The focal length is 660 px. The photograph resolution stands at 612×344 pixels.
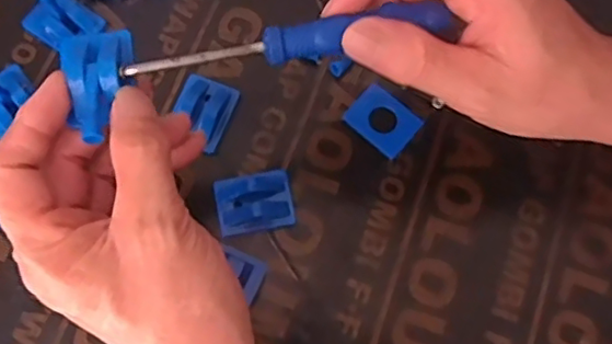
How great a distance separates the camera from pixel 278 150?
1.320 feet

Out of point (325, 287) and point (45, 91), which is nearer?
point (45, 91)

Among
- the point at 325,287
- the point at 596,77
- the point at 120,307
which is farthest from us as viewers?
the point at 325,287

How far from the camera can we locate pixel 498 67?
30.1cm

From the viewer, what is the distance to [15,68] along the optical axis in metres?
0.405

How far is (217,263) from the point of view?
0.282 metres

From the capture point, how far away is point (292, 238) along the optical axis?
0.385 meters

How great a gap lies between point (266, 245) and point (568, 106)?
0.584 ft

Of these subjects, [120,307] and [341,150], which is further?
[341,150]

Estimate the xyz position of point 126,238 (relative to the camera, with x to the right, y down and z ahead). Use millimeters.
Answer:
(-74, 27, 273)

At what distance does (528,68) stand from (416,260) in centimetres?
13.7

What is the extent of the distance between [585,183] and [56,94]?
12.05 inches

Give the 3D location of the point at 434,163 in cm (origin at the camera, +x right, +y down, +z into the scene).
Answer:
(7.8, -0.5, 40.5)

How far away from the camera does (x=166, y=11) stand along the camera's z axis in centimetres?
42.7

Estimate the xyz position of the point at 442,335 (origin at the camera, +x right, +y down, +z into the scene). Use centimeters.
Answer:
(7.6, 9.1, 37.5)

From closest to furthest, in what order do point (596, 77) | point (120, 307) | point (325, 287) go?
1. point (120, 307)
2. point (596, 77)
3. point (325, 287)

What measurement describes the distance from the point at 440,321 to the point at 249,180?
13.4 centimetres

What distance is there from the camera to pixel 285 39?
303 mm

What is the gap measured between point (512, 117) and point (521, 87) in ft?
0.053

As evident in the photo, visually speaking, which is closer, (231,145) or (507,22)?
(507,22)

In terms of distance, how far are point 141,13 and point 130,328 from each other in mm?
231

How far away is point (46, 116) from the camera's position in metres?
0.291

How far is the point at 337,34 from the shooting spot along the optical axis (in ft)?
0.998
